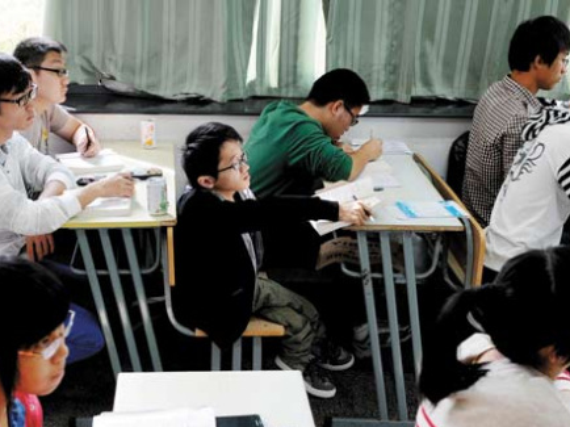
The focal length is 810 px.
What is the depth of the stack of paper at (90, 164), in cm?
328.1
